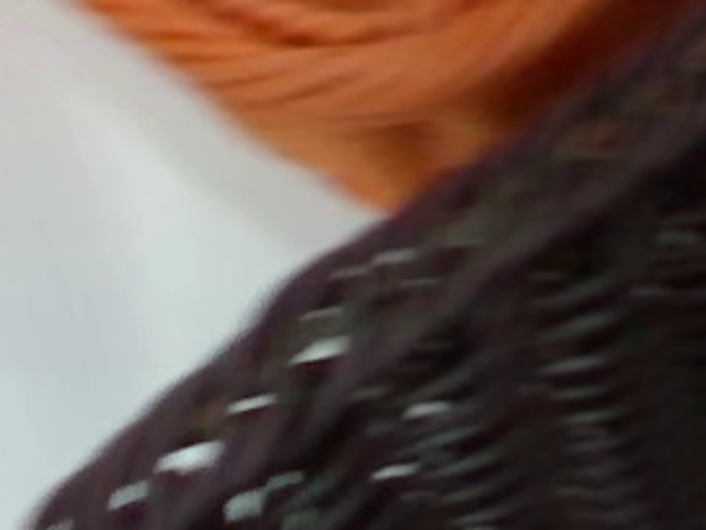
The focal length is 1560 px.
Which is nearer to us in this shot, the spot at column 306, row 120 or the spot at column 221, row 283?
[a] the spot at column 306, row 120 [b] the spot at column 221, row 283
[a]
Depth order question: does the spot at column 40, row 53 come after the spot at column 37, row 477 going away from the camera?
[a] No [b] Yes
[b]
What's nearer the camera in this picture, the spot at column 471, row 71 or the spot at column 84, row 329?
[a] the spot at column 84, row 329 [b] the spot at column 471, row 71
[b]
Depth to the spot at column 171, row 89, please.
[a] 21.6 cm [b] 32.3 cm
[b]
